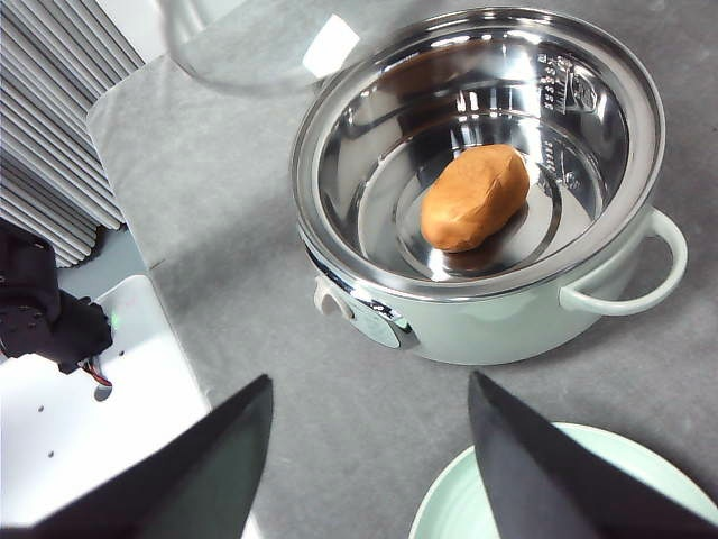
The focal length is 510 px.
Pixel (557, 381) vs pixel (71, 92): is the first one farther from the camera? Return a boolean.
false

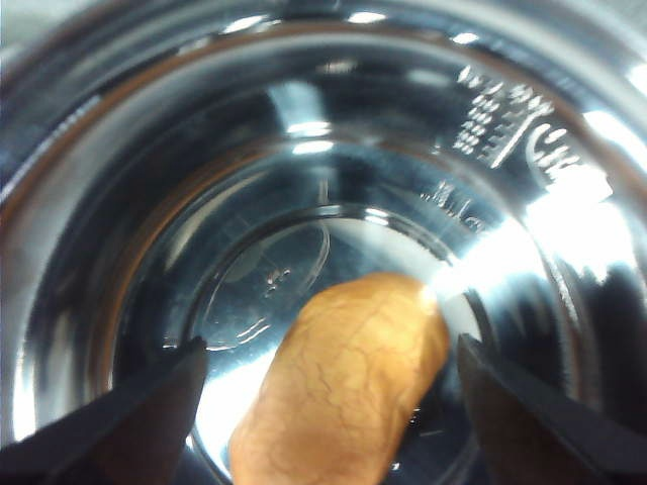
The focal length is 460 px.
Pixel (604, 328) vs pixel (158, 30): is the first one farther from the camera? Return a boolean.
true

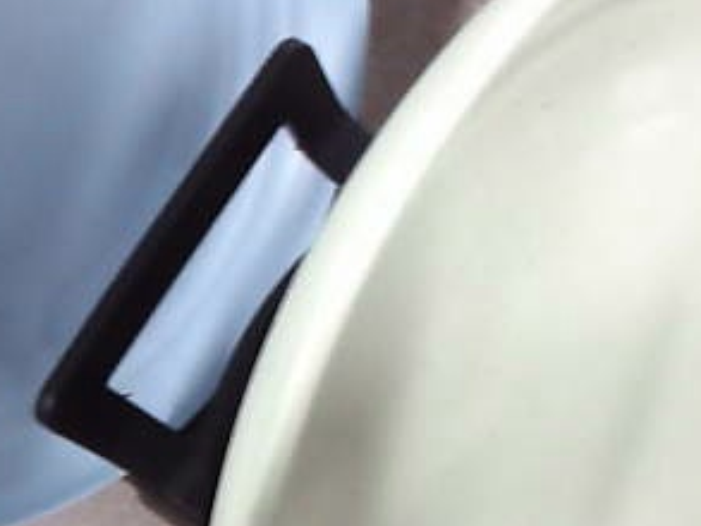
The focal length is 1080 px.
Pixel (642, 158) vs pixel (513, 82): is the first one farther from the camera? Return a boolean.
true

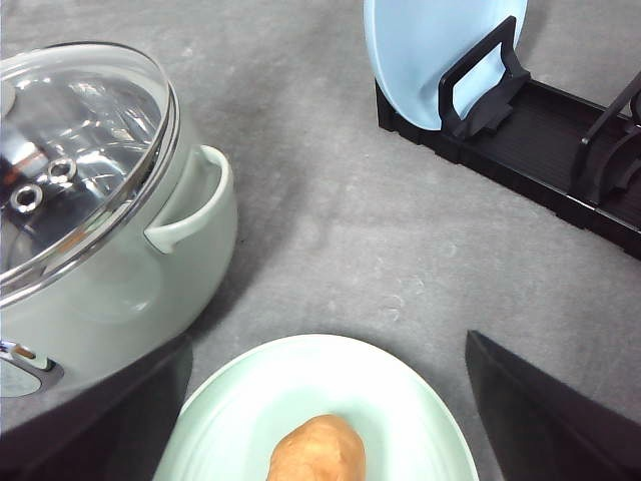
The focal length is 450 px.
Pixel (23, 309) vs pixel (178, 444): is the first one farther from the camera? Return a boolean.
false

